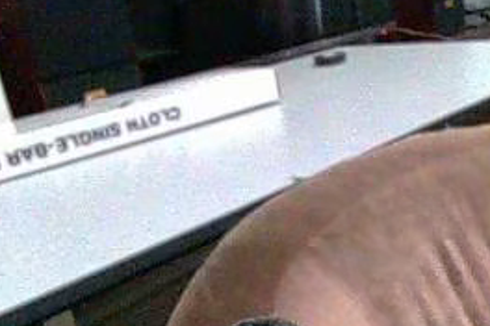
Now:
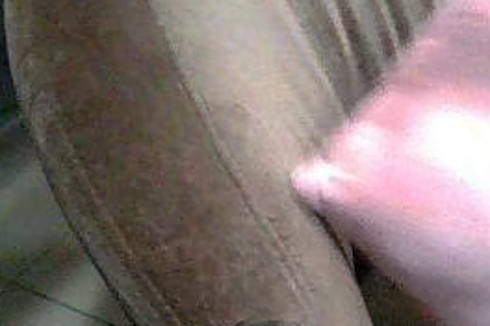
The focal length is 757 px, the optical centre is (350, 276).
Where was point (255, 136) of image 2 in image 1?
out of view
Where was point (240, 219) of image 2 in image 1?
out of view
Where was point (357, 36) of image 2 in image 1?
out of view
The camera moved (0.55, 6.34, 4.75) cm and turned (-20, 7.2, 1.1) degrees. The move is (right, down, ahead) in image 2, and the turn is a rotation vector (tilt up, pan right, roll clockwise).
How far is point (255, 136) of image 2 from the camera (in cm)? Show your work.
Match in image 1: out of view, so can't triangulate
Estimated depth ≈ 43.8 cm
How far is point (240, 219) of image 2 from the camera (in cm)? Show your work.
Match in image 1: out of view, so can't triangulate
Estimated depth ≈ 40.3 cm
